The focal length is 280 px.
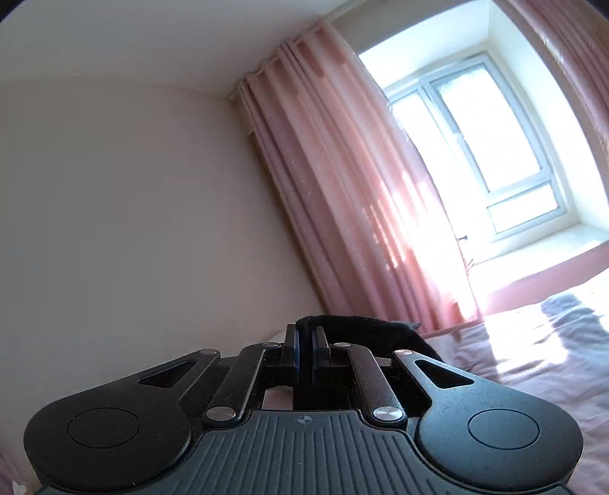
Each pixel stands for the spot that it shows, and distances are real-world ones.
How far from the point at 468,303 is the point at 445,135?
131.8cm

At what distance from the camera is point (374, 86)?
4.790 feet

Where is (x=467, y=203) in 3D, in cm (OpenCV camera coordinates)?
(126.8, -45.1, 190.1)

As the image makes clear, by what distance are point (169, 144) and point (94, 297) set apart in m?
0.962

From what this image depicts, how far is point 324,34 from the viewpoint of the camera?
1.458 metres

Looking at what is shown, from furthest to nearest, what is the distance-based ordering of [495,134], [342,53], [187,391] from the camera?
1. [495,134]
2. [342,53]
3. [187,391]

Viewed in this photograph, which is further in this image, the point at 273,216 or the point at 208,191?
the point at 273,216

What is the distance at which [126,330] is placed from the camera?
0.958 m

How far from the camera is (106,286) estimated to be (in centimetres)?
95.0

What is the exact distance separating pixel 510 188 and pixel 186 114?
244.5cm

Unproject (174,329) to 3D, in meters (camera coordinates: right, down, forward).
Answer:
(-0.564, 0.291, 1.130)

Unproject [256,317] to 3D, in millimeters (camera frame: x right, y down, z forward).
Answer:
(-255, 302, 1523)

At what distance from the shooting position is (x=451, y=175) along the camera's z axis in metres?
1.903

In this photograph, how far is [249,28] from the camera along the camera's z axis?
4.302 feet

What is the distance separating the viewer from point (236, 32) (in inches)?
51.62

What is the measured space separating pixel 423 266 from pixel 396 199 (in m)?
0.408

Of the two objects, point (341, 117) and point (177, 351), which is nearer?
point (177, 351)

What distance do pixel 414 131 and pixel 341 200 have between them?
980 millimetres

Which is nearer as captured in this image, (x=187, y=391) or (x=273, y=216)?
(x=187, y=391)

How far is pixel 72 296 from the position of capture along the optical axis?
0.817 meters

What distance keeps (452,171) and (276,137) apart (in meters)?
1.336

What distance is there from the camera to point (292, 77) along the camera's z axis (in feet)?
5.184

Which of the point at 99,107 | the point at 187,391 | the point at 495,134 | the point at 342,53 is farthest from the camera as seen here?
the point at 495,134
